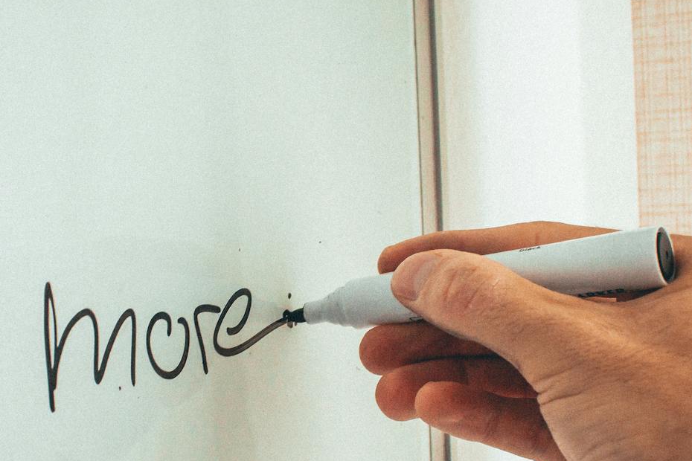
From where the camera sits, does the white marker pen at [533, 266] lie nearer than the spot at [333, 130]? yes
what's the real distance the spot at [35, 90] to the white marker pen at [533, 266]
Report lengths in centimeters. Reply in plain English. Straight-line distance, the spot at [35, 90] to the white marker pen at [533, 266]: 15.4cm.
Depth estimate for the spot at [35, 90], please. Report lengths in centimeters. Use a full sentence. The range from the camera to the spot at [35, 90] is 22.0cm.
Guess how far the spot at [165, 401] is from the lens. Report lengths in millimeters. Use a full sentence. The distance between the lens and the spot at [165, 401] is 261mm.
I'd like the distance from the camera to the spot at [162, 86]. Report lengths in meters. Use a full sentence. The camera sees the spot at [162, 86] at a depth of 0.257m.
